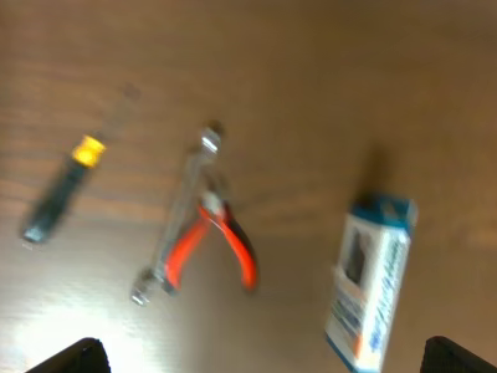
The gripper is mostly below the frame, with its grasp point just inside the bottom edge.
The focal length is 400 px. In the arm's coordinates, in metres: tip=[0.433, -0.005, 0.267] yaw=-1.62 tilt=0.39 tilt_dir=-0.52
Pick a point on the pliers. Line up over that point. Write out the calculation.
Pliers: at (215, 213)
Going straight down, the gripper lands at: (202, 235)
Gap right in the image ≈ 0.011 m
Gap up in the image ≈ 0.021 m
Image right, in the arm's axes = (cos(yaw), sin(yaw)) = (cos(-1.62), sin(-1.62)) = (-0.049, -0.999)
Image up, in the arm's axes = (-sin(yaw), cos(yaw)) = (0.999, -0.049)
Move = gap right × image right + gap up × image up = 0.011 × (-0.049, -0.999) + 0.021 × (0.999, -0.049) = (0.020, -0.012) m
Target = tip + move = (0.433, -0.005) + (0.020, -0.012) = (0.453, -0.017) m
Length of the move = √(0.020² + (-0.012)²) = 0.023 m
Lined up before moving (within 0.02 m)? 0.023 ≥ 0.02, so no
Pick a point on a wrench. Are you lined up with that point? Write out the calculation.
Wrench: at (149, 280)
Going straight down, the gripper lands at: (202, 235)
Gap right in the image ≈ -0.047 m
Gap up in the image ≈ -0.040 m
Image right, in the arm's axes = (cos(yaw), sin(yaw)) = (cos(-1.62), sin(-1.62)) = (-0.049, -0.999)
Image up, in the arm's axes = (-sin(yaw), cos(yaw)) = (0.999, -0.049)
Move = gap right × image right + gap up × image up = -0.047 × (-0.049, -0.999) + (-0.040) × (0.999, -0.049) = (-0.038, 0.049) m
Target = tip + move = (0.433, -0.005) + (-0.038, 0.049) = (0.395, 0.044) m
Length of the move = √((-0.038)² + 0.049²) = 0.062 m
Lined up (within 0.02 m)? 0.062 ≥ 0.02, so no
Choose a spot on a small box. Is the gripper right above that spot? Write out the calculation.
Small box: at (380, 218)
Going straight down, the gripper lands at: (202, 235)
Gap right in the image ≈ 0.138 m
Gap up in the image ≈ 0.020 m
Image right, in the arm's axes = (cos(yaw), sin(yaw)) = (cos(-1.62), sin(-1.62)) = (-0.049, -0.999)
Image up, in the arm's axes = (-sin(yaw), cos(yaw)) = (0.999, -0.049)
Move = gap right × image right + gap up × image up = 0.138 × (-0.049, -0.999) + 0.020 × (0.999, -0.049) = (0.013, -0.139) m
Target = tip + move = (0.433, -0.005) + (0.013, -0.139) = (0.446, -0.144) m
Length of the move = √(0.013² + (-0.139)²) = 0.140 m
Lined up (within 0.02 m)? 0.140 ≥ 0.02, so no
